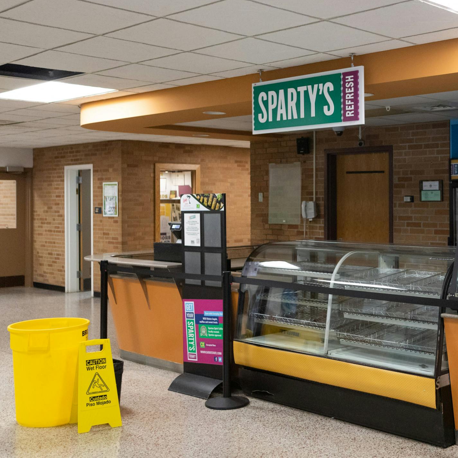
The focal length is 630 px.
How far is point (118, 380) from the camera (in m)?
4.23
